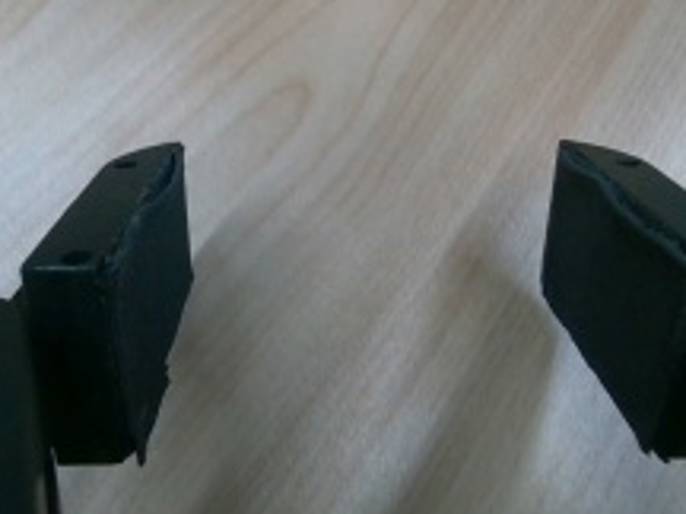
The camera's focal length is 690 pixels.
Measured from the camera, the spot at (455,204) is 115mm away.
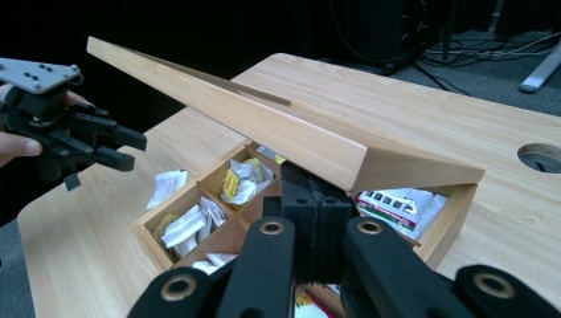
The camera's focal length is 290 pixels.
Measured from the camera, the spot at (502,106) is 403mm away.
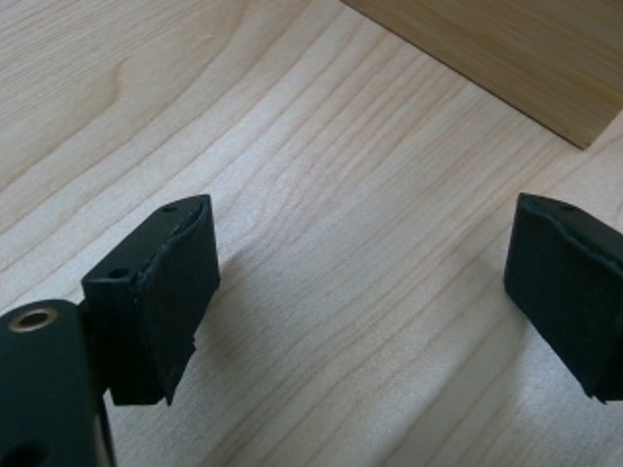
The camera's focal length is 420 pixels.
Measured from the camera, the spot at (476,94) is 125mm away.
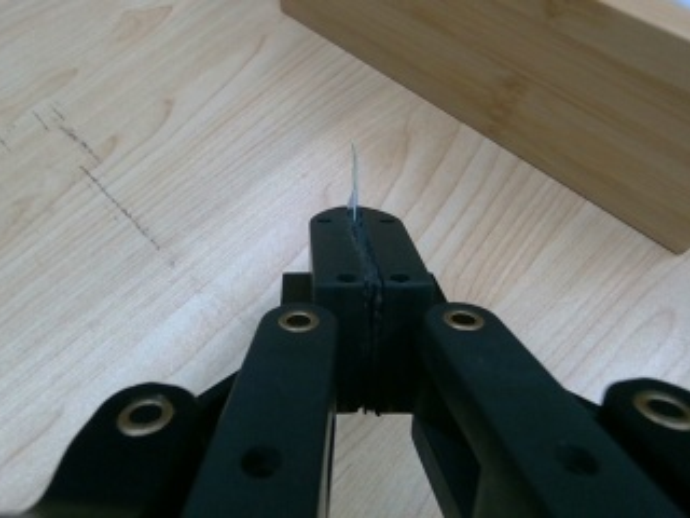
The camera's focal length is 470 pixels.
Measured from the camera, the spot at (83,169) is 210mm away.
